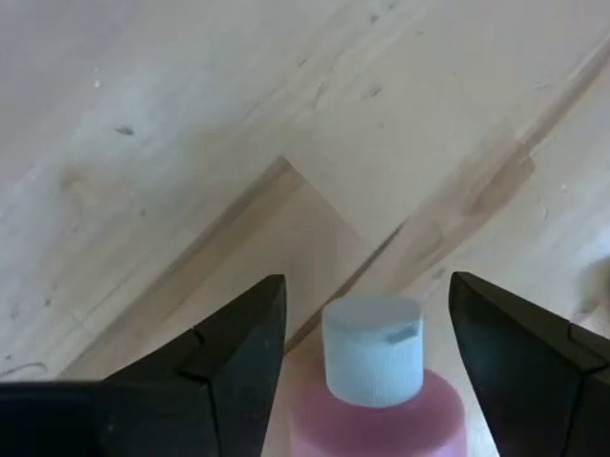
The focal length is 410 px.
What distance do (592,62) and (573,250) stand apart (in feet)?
0.229

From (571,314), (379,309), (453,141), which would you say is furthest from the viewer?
(571,314)

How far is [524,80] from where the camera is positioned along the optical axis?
0.137m

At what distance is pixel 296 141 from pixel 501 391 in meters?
0.086

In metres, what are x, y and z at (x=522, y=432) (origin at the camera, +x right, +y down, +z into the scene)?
(0.042, 0.040, 0.077)

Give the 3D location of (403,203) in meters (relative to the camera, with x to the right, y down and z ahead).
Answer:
(0.033, -0.008, 0.135)

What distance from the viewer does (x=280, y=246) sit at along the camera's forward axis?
130 mm

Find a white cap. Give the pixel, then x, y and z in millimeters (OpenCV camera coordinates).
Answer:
(372, 345), at (17, 29, 101)

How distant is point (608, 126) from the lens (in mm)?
146

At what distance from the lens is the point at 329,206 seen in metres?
0.131

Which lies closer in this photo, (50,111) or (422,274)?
(50,111)

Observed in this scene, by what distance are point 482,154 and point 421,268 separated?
4.5 centimetres

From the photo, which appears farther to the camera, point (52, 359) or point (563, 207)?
point (563, 207)

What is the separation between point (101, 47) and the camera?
11.2cm

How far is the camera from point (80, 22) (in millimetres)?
111

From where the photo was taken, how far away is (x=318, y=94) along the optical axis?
12.5 centimetres

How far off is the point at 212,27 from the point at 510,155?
0.105 metres

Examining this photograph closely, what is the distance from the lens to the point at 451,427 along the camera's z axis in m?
0.101
